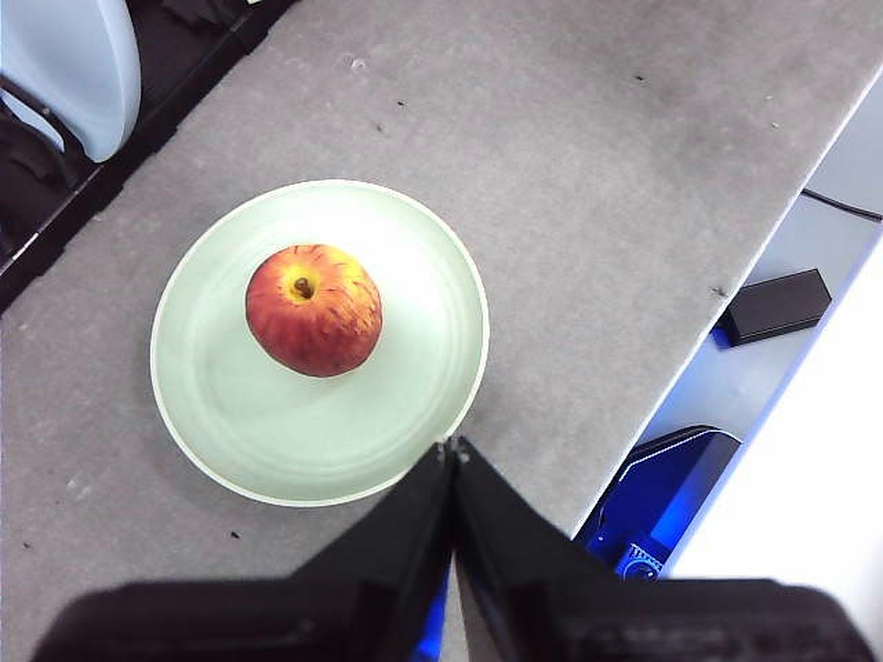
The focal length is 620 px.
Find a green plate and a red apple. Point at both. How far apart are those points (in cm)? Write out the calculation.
Green plate: pixel (286, 437), depth ≈ 37.2 cm
Red apple: pixel (313, 313), depth ≈ 29.9 cm
Offset in the image plane ≈ 7.9 cm
Depth offset = 37.2 - 29.9 = 7.3 cm
Straight-line distance = √(offset in the image plane² + depth offset²) = √(7.9² + 7.3²) = 10.8 cm
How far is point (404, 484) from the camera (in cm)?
10.6
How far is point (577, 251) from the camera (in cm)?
39.6
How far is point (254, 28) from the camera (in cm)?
45.3
